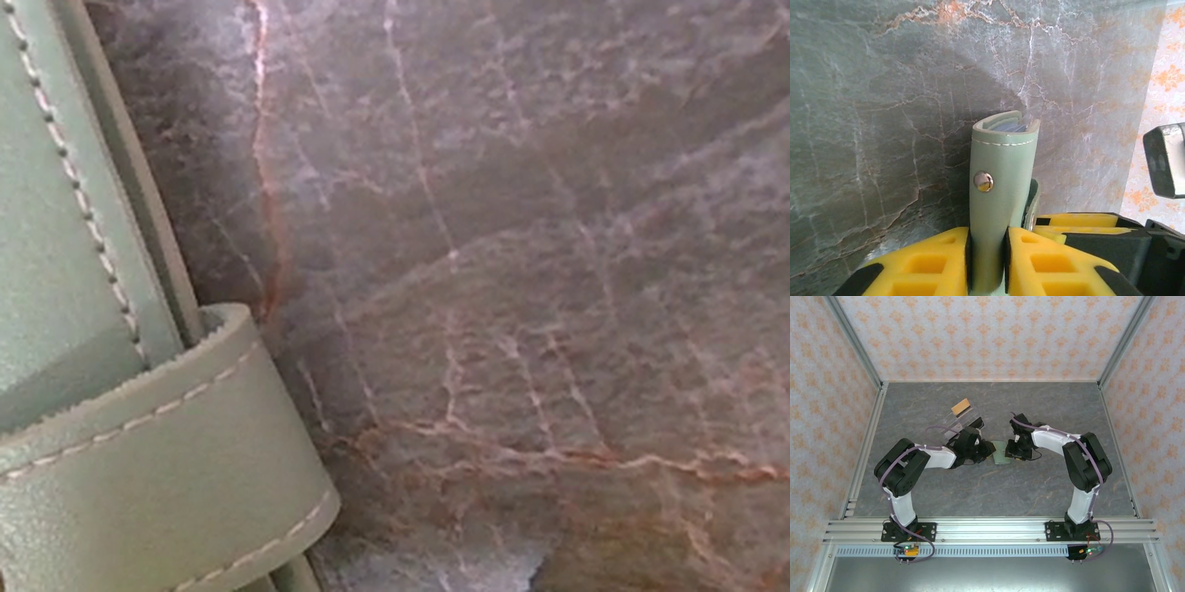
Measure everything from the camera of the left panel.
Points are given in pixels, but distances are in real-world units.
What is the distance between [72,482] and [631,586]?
0.183 feet

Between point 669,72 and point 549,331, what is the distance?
0.080ft

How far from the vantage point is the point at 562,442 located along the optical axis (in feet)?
0.271

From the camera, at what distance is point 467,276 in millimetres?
80

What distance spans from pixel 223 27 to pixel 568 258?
1.47 inches

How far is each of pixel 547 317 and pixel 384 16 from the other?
30 mm

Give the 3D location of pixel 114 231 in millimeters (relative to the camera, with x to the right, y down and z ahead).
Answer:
(-27, -6, 85)

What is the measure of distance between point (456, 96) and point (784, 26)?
0.026 meters

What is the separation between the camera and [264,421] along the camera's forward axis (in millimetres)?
86

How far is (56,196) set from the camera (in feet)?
0.273

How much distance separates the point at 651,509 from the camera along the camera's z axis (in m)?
0.082

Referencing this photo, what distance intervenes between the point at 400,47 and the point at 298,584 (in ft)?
0.182

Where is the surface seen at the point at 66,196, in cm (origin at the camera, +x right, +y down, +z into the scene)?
(-3.2, -1.0, 8.3)

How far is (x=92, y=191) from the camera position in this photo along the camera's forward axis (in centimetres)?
8.3

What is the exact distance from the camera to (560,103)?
0.237ft

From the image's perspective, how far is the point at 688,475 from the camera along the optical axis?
0.080 metres

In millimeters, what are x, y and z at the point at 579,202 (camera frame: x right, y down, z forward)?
(16, -8, 75)

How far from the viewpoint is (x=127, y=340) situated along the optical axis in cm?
8.7
